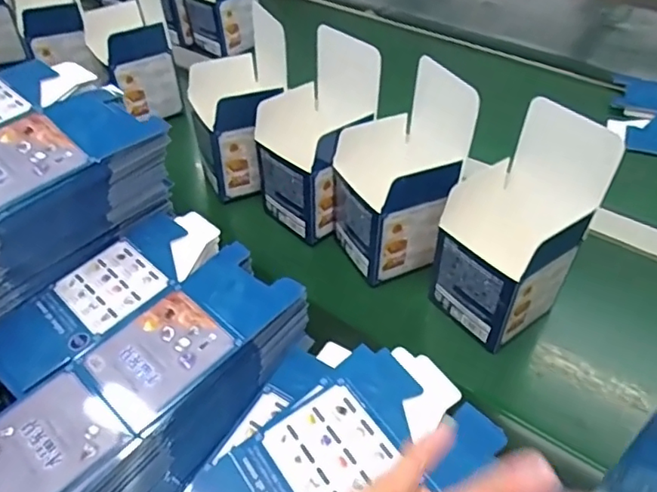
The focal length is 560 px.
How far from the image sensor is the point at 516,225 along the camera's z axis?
437 mm

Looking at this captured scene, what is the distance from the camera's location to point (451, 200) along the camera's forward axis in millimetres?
451

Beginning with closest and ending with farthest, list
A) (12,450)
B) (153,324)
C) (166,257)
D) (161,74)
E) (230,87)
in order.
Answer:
1. (12,450)
2. (153,324)
3. (166,257)
4. (230,87)
5. (161,74)

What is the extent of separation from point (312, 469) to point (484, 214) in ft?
0.787

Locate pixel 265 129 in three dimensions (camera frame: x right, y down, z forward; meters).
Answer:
(-0.062, -0.115, 0.547)

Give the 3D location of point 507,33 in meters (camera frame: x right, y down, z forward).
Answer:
(0.282, -0.336, 0.879)

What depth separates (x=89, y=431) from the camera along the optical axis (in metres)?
0.349

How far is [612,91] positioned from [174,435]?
0.681 m

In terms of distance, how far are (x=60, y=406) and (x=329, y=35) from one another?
386 millimetres

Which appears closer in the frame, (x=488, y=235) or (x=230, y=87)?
(x=488, y=235)

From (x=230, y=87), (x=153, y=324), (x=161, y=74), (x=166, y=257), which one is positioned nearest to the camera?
(x=153, y=324)

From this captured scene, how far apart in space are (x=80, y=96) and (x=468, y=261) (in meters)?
0.347

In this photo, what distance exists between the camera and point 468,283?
18.17 inches

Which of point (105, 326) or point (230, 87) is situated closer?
point (105, 326)

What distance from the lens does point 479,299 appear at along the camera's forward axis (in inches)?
18.00

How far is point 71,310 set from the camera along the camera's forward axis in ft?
1.359

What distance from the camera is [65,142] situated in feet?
1.374

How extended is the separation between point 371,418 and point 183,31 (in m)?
0.690

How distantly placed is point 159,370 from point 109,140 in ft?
0.590

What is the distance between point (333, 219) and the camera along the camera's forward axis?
559mm

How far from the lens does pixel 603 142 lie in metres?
0.402

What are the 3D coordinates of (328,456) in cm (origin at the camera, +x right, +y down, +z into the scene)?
(0.0, 13.2, 34.9)
